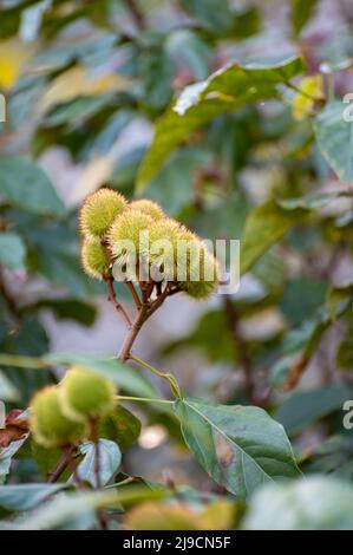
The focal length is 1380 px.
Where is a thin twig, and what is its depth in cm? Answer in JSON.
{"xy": [133, 332], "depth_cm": 88.1}
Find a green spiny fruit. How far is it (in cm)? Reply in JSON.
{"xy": [164, 248], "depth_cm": 85.7}
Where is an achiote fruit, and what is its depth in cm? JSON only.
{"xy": [53, 420], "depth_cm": 76.3}
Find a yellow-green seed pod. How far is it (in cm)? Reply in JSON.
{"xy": [129, 241], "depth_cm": 86.6}
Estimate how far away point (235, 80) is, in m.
1.113
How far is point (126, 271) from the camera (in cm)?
88.4
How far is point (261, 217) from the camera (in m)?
1.204
